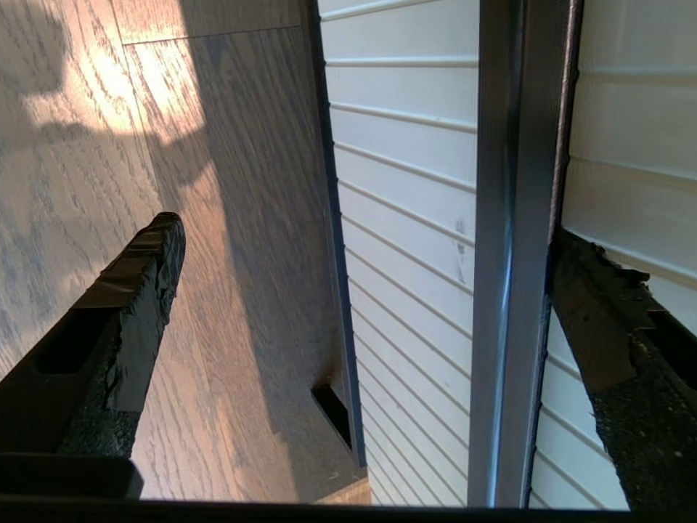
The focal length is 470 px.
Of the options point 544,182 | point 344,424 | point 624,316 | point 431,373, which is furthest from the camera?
point 344,424

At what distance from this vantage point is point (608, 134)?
0.379 feet

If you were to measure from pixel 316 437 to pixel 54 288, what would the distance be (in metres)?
0.306

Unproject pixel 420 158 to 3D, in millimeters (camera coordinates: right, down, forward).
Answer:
(28, -41, 190)

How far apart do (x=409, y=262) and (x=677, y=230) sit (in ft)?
0.403

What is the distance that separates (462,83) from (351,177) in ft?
0.352

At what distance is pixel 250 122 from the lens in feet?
1.176

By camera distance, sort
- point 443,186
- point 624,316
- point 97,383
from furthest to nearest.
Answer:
point 443,186
point 624,316
point 97,383

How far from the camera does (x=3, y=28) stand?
0.269 m

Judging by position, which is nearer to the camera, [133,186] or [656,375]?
[656,375]

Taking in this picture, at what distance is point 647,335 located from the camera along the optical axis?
9.2cm

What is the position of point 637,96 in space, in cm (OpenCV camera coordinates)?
(6.4, -3.6, 10.7)

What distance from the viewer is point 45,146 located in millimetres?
299

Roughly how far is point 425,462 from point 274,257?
212 mm

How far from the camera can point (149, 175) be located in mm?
336

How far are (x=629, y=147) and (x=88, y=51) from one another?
31.5 cm

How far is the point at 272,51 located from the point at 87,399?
332mm

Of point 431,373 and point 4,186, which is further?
point 4,186

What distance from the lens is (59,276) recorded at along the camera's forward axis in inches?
12.97

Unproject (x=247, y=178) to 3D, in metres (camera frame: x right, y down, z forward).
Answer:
(-0.081, -0.067, 0.373)

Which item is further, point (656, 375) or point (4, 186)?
point (4, 186)

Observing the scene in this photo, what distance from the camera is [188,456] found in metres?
0.435

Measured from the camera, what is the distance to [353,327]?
0.316 m
